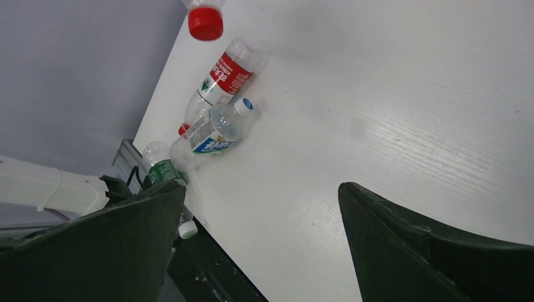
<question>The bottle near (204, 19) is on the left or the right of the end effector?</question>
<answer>left</answer>
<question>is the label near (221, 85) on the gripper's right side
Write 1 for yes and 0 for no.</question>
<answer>0</answer>
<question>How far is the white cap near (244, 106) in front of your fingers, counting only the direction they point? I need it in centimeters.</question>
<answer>26.8</answer>
